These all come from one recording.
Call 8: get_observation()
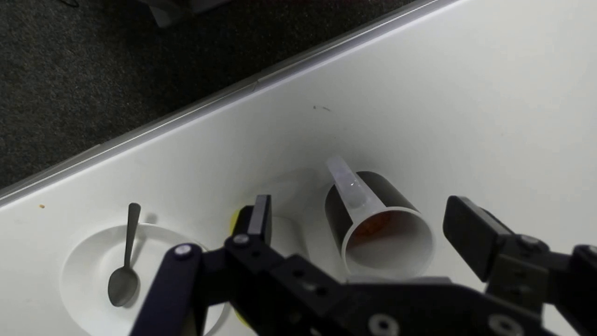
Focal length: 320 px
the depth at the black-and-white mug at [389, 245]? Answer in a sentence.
I'd estimate 35.1 centimeters.
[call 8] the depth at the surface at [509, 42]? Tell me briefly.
Roughly 33.5 centimeters.
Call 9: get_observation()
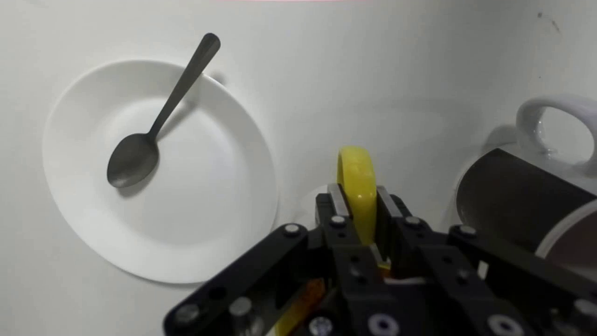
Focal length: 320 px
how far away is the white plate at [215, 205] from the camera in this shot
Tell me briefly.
26.8 centimeters from the camera.
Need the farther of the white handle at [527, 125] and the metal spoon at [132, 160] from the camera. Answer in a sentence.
I'd go with the metal spoon.
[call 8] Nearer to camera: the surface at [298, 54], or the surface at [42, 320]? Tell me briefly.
The surface at [42, 320].
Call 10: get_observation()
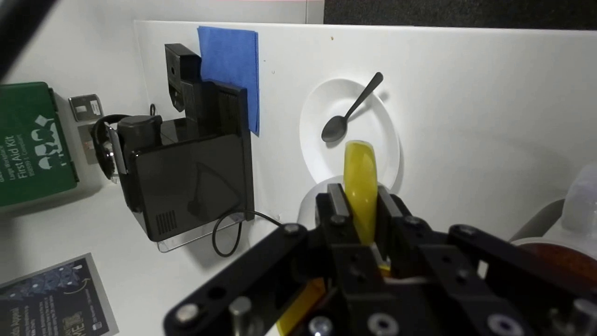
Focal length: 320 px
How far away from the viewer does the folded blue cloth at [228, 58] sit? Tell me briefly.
Estimated at 66.7 centimeters.
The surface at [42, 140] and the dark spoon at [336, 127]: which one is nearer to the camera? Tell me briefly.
Should be the dark spoon at [336, 127].
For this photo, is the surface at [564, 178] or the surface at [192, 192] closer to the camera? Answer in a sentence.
The surface at [564, 178] is nearer.
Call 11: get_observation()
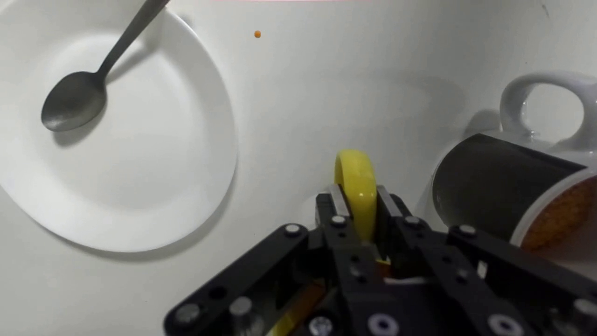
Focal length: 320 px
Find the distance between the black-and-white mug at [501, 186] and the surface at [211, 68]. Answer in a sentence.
My estimate is 18.4 centimeters.
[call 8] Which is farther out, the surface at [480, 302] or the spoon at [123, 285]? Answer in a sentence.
The spoon at [123, 285] is the more distant one.
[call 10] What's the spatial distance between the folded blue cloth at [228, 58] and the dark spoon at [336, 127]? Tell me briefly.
Somewhere around 33.6 centimeters.
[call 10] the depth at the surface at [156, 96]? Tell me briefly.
Approximately 111.5 centimeters.
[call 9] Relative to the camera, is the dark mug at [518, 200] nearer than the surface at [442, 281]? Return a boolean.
False
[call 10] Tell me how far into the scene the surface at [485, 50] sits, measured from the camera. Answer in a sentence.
Its depth is about 30.3 centimeters.
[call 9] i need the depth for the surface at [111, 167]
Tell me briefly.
24.7 centimeters.
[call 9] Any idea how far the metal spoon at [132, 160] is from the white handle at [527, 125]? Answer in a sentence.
I get 28.2 centimeters.
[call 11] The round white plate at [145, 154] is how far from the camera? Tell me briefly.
Looks like 23.8 centimeters.
